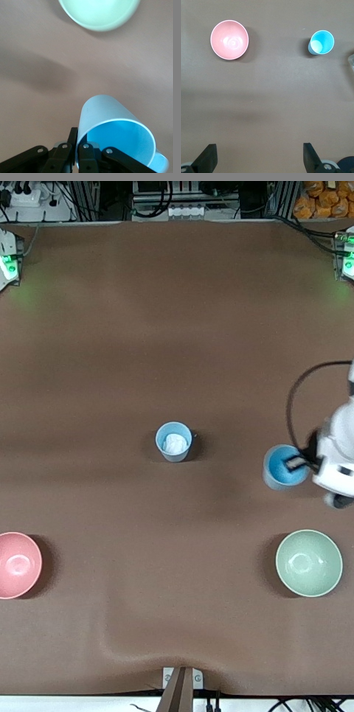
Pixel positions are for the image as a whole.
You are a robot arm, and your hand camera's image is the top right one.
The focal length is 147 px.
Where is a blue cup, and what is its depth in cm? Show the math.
Pixel: (322, 42)
Edges: (321, 30), (321, 54)
Size in pixels = 54 - 30 = 24 px
Actual size ≈ 8.6 cm
Depth = focal length × actual size / size in pixels = 147 × 8.6 / 24 = 52.7 cm
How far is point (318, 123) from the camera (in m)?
0.571
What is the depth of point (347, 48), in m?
0.540
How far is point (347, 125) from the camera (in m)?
0.568
